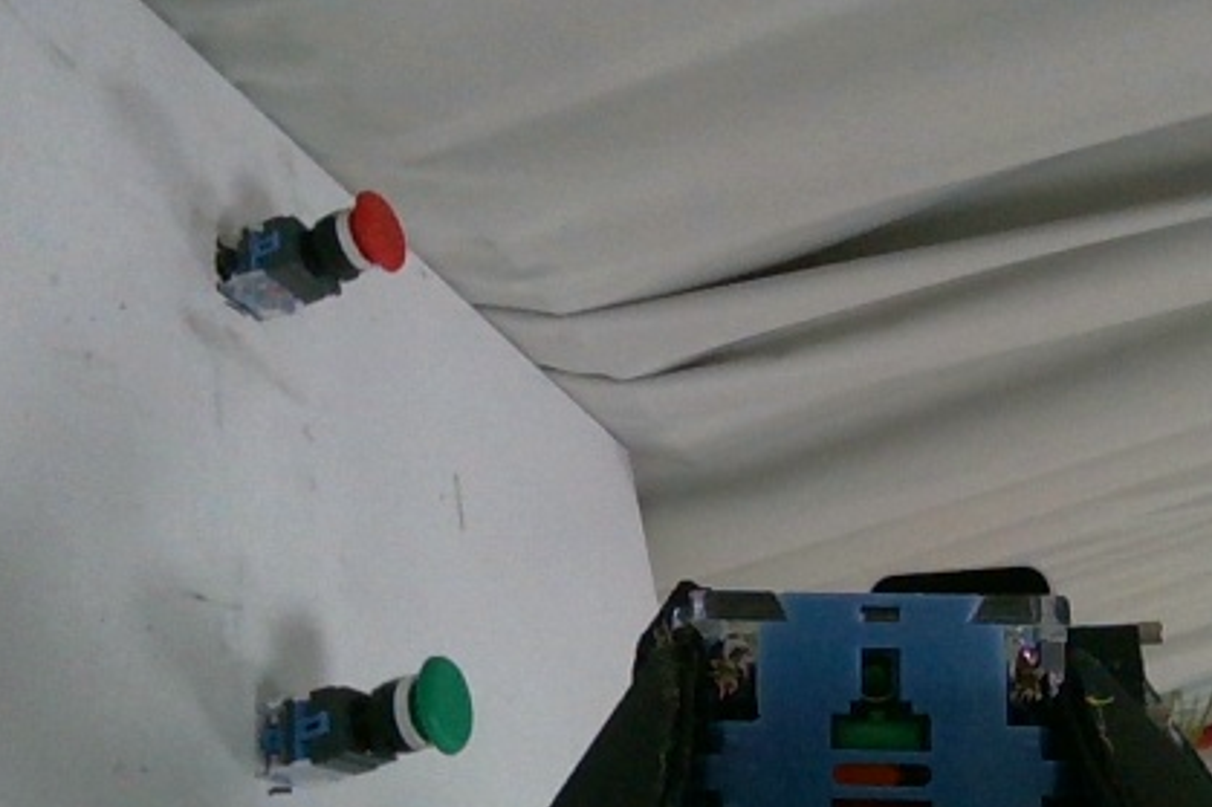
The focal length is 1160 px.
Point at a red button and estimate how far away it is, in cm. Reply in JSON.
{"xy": [319, 253], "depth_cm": 49.6}
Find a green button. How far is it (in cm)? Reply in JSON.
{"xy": [377, 715], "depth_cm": 42.7}
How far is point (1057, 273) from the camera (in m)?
0.849
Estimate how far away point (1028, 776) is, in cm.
8.8
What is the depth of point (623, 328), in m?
0.808
